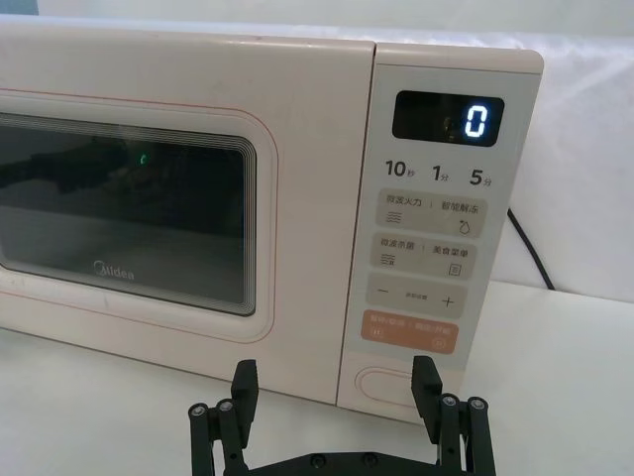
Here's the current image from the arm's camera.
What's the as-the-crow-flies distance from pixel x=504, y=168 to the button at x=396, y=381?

15.1 cm

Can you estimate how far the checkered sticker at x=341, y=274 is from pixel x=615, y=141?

Not found

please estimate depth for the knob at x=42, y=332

Not in this picture

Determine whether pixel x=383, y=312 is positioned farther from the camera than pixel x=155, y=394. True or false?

False

